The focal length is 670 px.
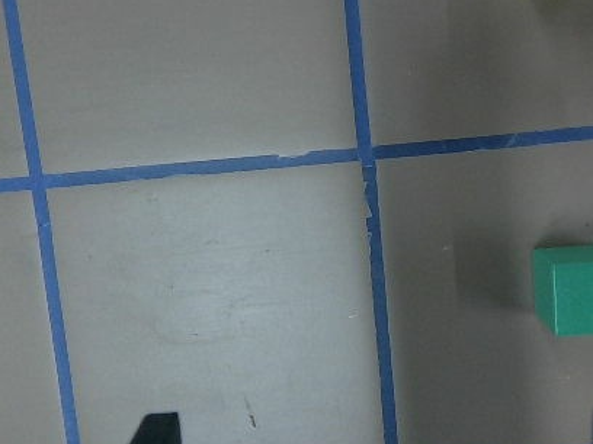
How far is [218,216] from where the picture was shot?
0.50m

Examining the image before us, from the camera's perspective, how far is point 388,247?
49.1 cm

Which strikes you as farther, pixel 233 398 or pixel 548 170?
pixel 233 398

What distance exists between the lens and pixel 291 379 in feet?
1.69

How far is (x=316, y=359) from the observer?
1.676ft

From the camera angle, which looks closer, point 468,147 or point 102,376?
point 468,147

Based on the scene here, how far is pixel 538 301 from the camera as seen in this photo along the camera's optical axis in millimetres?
477

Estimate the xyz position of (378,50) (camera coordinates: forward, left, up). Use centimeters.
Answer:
(46.5, -5.8, 12.1)

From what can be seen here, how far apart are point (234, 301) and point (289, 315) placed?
42 millimetres

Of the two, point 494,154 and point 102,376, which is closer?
point 494,154

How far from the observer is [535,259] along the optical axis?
1.563ft

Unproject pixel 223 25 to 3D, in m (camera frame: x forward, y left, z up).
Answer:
(0.470, 0.052, 0.139)

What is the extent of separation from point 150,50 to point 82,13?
0.05 metres

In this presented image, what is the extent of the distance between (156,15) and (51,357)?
26.8cm

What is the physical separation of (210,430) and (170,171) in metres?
0.20

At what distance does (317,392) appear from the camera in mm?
515

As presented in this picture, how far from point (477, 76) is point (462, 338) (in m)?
0.19

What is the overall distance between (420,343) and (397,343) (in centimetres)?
1.7

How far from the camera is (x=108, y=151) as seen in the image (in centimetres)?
49.3

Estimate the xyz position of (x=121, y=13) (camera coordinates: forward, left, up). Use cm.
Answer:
(47.3, 12.4, 14.7)

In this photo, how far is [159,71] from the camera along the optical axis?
479 mm
